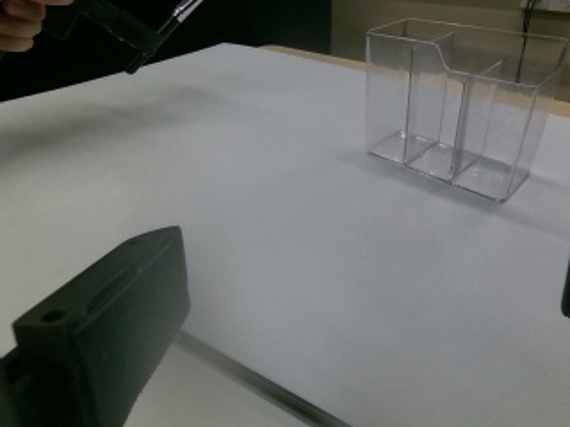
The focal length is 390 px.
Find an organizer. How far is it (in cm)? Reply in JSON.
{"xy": [462, 79], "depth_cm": 25.0}
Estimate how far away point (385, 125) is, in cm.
31.1
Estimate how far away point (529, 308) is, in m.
0.203
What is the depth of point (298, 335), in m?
0.195
